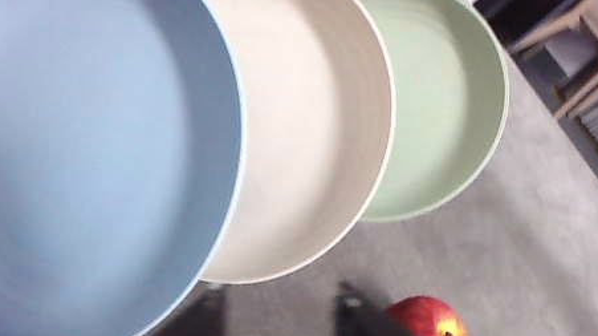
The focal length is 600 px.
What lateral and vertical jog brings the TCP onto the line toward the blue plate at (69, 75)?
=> Adjust 10.9 centimeters to the left and 1.4 centimeters up.
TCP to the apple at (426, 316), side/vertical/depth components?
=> 10.1 centimeters to the right, 16.5 centimeters down and 24.9 centimeters forward, gripper frame.
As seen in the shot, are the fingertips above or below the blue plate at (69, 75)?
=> In the shot, the fingertips are below the blue plate at (69, 75).
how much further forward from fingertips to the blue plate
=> I'd say 19.5 centimeters.
